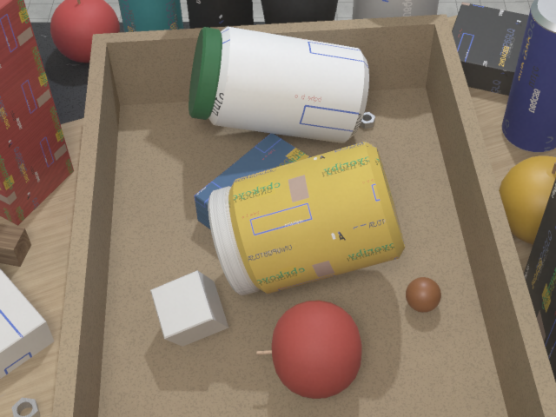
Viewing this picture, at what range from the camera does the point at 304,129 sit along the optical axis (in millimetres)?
699

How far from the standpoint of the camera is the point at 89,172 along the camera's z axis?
2.117 ft

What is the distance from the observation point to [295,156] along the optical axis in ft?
2.314

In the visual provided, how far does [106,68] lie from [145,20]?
70 millimetres

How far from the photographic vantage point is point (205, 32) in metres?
0.679

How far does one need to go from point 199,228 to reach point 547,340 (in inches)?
10.90

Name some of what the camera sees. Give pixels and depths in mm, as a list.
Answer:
- cube [188,308]: 602 mm
- ball [423,294]: 630 mm

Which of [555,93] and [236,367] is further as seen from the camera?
[555,93]

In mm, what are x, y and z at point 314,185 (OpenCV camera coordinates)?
(24, -15, 581)

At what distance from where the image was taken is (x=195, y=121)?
0.779m

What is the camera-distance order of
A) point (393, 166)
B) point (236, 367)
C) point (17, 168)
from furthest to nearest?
point (393, 166)
point (17, 168)
point (236, 367)

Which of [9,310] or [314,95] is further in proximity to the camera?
[314,95]

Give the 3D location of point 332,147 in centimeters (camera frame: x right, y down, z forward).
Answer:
(4.6, -5.2, 75.6)

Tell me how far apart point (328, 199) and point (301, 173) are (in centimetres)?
2.9

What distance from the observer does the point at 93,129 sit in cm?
67.3

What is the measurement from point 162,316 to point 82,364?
68 millimetres

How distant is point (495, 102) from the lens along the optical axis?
2.594ft

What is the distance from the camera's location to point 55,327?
2.129 feet
